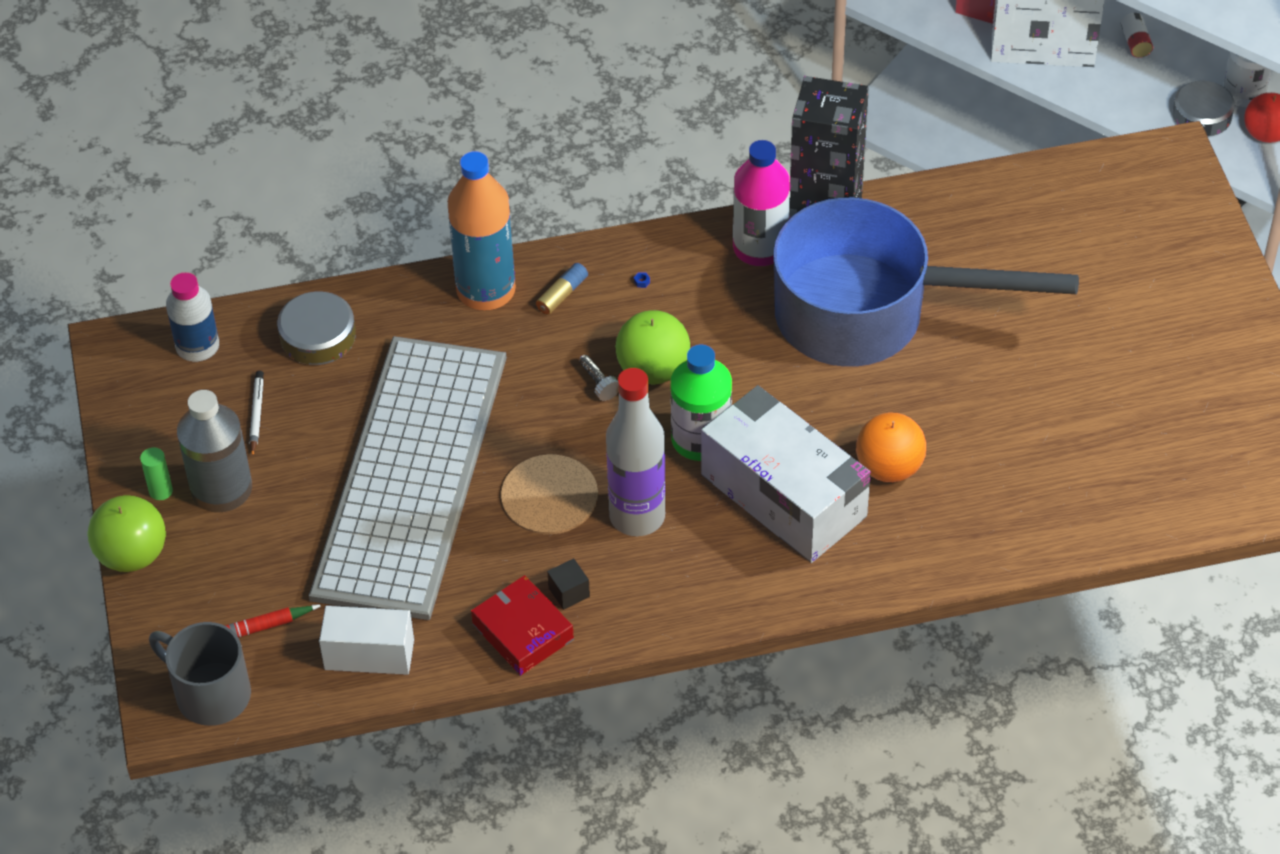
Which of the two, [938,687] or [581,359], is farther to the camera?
[938,687]

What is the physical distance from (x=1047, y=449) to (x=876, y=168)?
140.3 centimetres

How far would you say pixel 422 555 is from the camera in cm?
307.8

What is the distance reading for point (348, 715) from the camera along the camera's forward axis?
297.8cm

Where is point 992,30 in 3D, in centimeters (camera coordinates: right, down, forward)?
(51.9, -58.3, 428.7)

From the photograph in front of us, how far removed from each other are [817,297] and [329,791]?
1.030 meters

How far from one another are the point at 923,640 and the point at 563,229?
907mm

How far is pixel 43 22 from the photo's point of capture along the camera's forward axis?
4.733 metres

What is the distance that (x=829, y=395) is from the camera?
322.1cm

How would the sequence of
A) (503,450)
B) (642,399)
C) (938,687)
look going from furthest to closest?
(938,687) → (503,450) → (642,399)

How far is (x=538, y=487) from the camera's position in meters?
3.146

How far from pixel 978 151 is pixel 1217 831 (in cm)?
121.2

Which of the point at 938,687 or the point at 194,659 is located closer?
the point at 194,659

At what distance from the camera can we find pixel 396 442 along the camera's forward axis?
10.401ft

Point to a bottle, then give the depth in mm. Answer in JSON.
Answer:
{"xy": [214, 454], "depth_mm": 3058}

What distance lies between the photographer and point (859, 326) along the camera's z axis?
318.7 cm

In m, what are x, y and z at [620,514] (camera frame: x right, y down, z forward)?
(-0.021, 0.093, 3.087)

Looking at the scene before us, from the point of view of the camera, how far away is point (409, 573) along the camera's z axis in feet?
10.053
